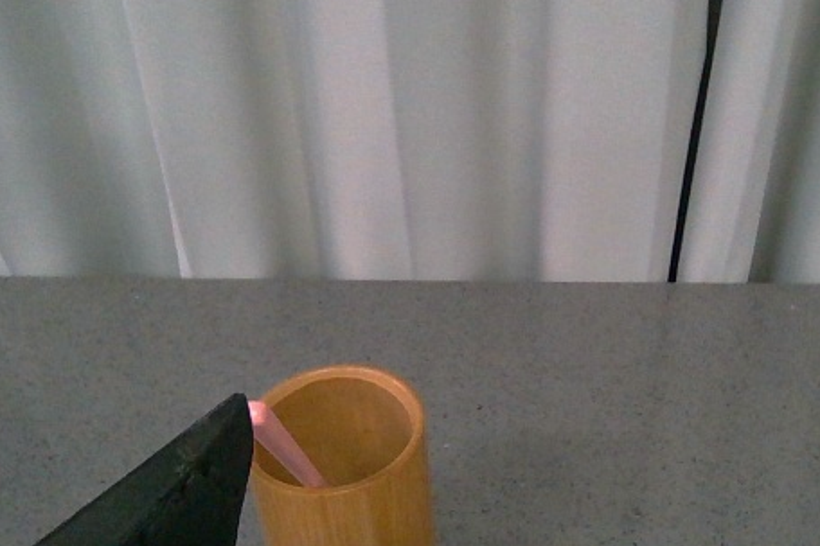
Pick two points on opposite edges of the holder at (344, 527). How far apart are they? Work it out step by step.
Actual size ≈ 7.3 cm
Opposite edges: (265, 527), (431, 513)
Size in pixels = √((431 - 265)² + (527 - 513)²) = 167 px
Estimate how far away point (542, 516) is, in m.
0.42
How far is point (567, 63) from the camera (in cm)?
54.7
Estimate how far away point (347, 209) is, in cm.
62.1
